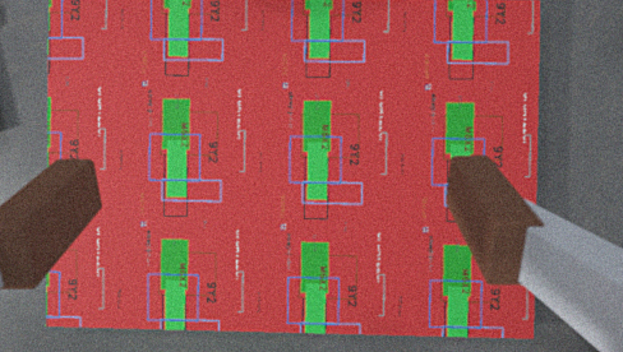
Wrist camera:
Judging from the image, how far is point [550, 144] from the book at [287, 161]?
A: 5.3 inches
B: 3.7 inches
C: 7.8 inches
A
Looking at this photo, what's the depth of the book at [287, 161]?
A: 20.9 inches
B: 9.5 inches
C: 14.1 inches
B
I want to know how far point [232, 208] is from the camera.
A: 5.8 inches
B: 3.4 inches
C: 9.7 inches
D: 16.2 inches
C
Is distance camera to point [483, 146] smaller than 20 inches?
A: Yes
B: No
A
